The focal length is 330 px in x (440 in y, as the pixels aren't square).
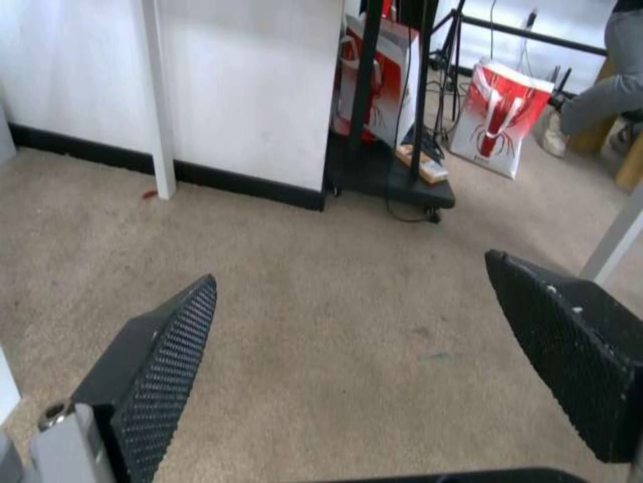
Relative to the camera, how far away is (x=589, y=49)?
7.914 feet

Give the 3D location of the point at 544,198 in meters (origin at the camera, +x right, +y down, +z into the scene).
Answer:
(0.907, -0.156, 1.326)

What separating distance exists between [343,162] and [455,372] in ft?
1.883

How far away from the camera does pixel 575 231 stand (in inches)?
46.60

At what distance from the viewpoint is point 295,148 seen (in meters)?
0.887

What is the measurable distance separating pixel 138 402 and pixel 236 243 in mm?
749

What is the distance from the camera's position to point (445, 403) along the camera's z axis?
23.89 inches

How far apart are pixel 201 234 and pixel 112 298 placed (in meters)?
0.229

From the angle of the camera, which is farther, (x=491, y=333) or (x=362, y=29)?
(x=362, y=29)

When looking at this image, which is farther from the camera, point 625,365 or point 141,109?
point 141,109

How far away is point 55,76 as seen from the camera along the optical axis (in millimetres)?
837

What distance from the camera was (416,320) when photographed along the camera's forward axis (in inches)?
29.00

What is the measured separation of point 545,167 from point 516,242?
0.765m

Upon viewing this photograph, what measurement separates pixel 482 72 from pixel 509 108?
154mm

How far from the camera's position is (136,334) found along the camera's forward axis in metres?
0.091

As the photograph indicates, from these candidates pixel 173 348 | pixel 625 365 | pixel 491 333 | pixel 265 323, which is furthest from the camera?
pixel 491 333

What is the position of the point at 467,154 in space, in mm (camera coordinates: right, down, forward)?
(635, -311, 1432)

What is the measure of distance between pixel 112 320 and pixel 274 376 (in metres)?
0.316

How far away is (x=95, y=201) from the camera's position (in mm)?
821

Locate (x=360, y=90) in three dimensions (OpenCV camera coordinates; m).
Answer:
(0.105, -0.333, 0.914)

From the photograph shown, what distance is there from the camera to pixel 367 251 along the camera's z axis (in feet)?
2.872

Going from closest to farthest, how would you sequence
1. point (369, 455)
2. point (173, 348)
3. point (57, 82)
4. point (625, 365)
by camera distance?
1. point (625, 365)
2. point (173, 348)
3. point (369, 455)
4. point (57, 82)

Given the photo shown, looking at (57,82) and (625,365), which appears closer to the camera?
(625,365)
